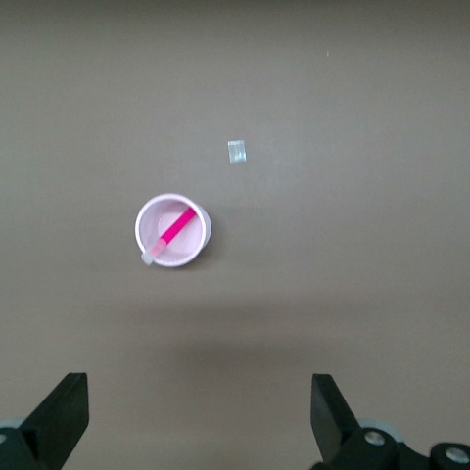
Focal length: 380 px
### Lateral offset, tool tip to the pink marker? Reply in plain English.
Approximately 8.2cm to the left.

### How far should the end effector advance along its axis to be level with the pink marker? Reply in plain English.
Looks like 32.8cm.

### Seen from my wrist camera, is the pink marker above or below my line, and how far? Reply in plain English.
About 1.7cm up.

